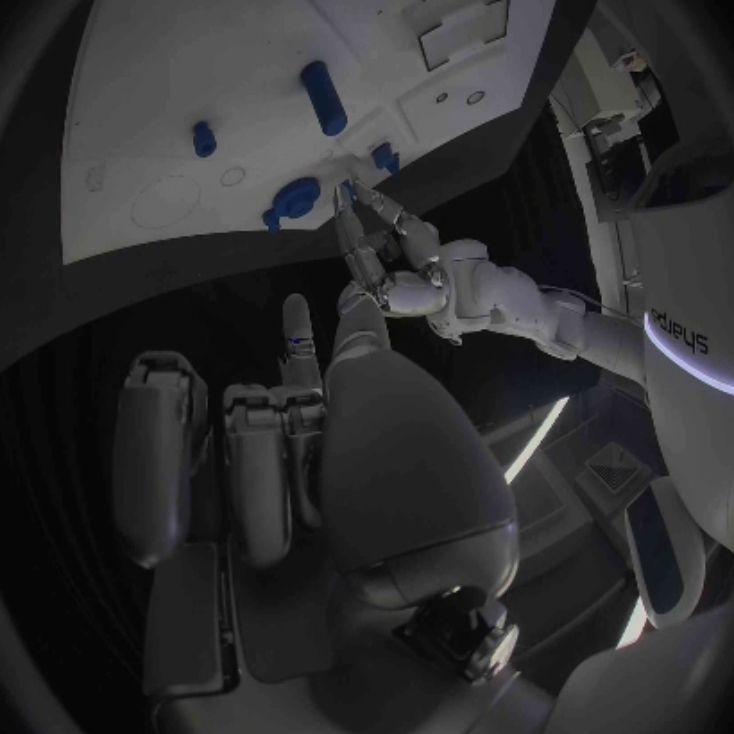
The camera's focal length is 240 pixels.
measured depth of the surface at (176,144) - 9.8 cm.
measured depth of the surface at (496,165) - 53.7 cm.
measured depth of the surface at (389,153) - 25.6 cm.
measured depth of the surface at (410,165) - 36.6 cm.
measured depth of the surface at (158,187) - 12.9 cm.
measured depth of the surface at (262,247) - 40.4 cm.
